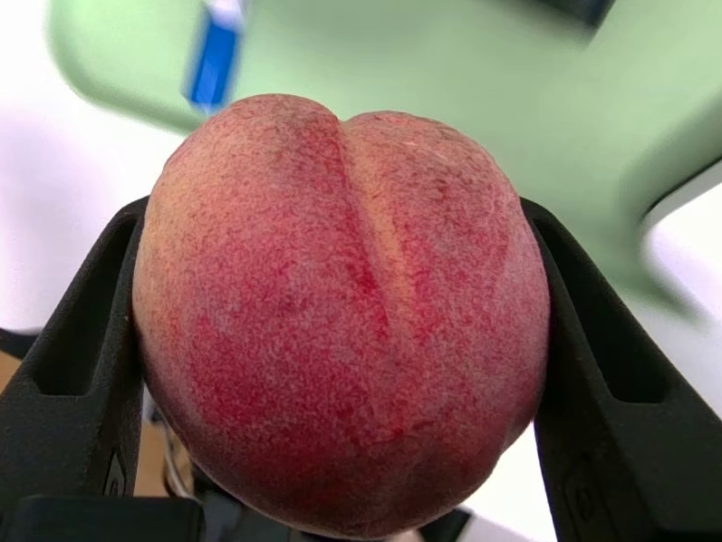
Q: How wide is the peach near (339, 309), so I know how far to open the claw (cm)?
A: around 6.1 centimetres
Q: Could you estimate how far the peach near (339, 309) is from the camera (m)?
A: around 0.073 metres
